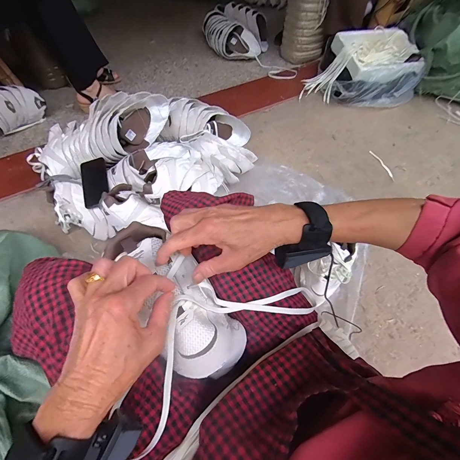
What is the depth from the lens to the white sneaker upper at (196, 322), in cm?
35.4
